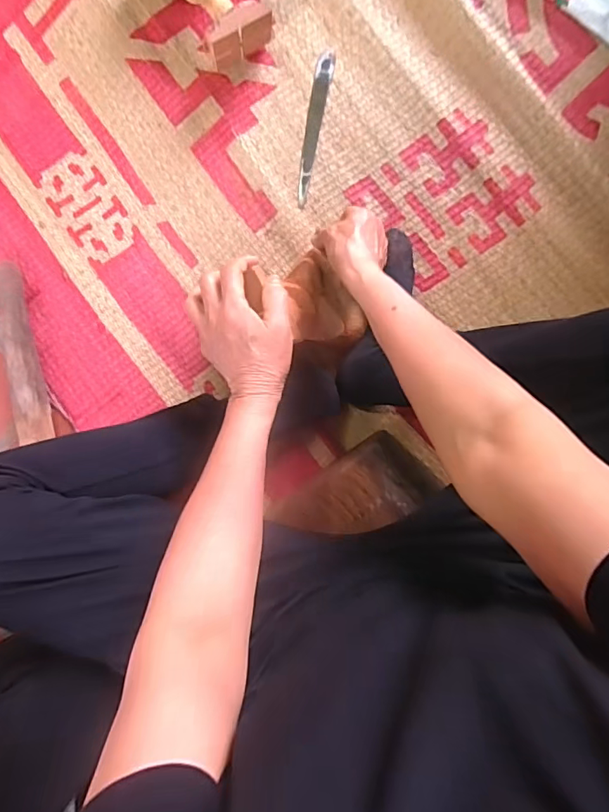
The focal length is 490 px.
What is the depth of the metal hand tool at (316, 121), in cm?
62.5
